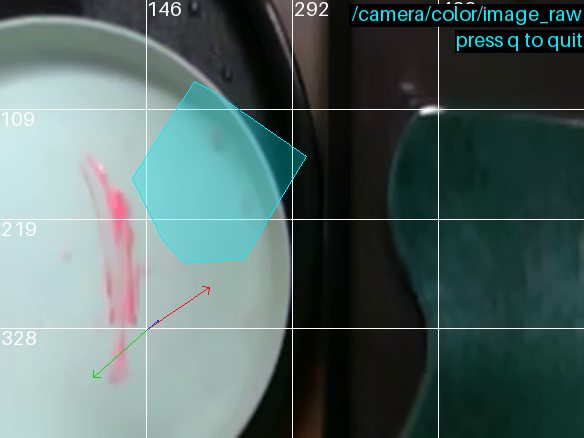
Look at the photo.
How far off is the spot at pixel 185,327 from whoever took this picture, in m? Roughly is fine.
0.29 meters.
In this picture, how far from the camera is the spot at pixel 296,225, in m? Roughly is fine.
0.29 meters.
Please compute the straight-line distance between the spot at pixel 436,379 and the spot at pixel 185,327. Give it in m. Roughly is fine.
0.09 meters.
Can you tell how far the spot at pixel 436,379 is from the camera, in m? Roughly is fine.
0.26 meters.
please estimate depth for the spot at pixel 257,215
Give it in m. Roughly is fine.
0.29 meters.
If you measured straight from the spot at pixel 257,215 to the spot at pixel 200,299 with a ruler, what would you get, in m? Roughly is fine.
0.04 meters.
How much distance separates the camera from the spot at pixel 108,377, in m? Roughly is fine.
0.30 meters.
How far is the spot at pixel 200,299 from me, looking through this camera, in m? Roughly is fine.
0.29 meters.
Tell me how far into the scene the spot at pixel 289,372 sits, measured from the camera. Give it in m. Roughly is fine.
0.28 meters.
